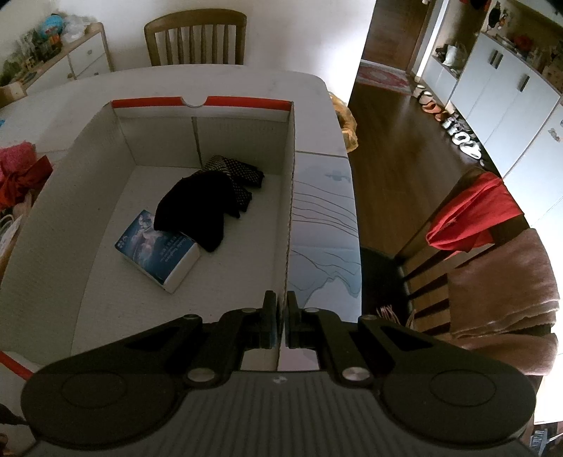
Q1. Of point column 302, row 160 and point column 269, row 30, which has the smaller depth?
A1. point column 302, row 160

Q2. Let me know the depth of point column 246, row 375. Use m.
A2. 0.055

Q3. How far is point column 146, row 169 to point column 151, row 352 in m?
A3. 0.301

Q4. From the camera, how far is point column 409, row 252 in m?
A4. 0.595

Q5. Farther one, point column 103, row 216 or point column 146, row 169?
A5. point column 146, row 169

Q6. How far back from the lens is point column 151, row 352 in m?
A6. 0.061

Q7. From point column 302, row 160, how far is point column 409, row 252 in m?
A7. 0.417

